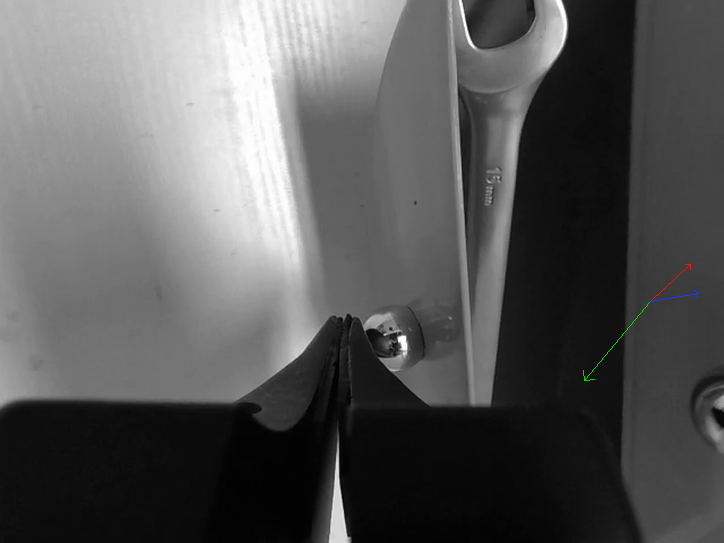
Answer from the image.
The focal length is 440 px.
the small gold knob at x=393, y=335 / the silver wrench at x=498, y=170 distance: 56 mm
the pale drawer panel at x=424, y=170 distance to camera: 122 mm
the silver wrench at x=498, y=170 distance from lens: 116 mm
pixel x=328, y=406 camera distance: 77 mm
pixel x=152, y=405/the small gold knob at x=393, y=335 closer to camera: pixel x=152, y=405
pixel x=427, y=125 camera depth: 117 mm
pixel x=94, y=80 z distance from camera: 153 mm
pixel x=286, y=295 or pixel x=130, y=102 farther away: pixel x=286, y=295
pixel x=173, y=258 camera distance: 176 mm
